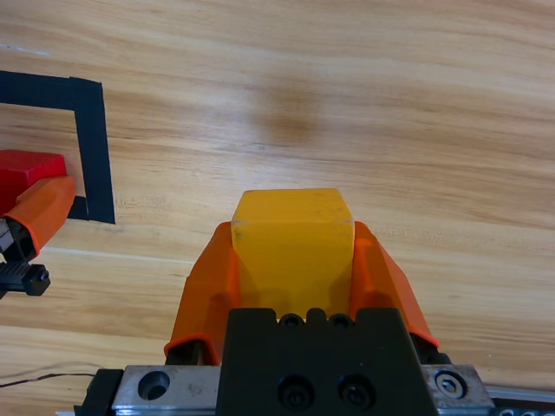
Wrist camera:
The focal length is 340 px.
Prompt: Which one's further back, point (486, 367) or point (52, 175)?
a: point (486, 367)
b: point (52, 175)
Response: a

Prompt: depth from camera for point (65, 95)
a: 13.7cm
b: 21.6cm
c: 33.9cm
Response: b

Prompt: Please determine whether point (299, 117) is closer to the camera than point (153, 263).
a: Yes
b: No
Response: a

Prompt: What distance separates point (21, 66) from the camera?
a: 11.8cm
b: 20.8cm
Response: b

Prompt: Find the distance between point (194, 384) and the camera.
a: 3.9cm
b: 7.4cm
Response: b

